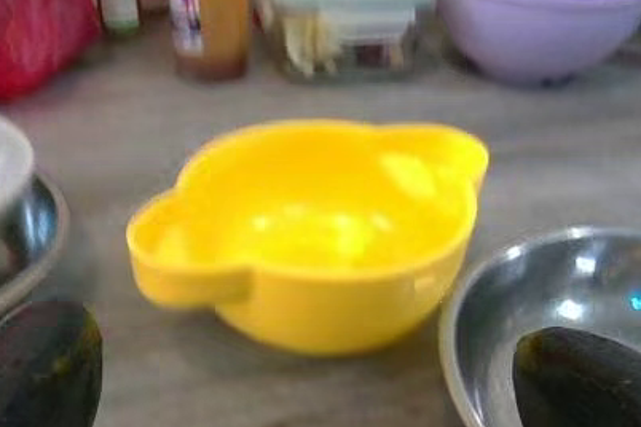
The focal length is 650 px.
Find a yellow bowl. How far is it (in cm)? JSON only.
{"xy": [319, 233], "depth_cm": 27.8}
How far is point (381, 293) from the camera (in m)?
0.202
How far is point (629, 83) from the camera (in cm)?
44.5
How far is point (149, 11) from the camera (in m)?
0.544
